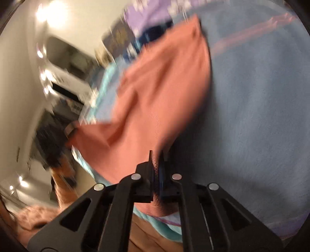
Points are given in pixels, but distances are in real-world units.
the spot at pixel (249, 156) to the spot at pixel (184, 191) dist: 7.4cm.
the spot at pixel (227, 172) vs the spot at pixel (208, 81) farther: The spot at pixel (208, 81).
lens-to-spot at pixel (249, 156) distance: 8.4cm.
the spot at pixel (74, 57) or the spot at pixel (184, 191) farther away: The spot at pixel (74, 57).
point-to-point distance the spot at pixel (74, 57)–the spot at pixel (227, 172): 458.7cm.
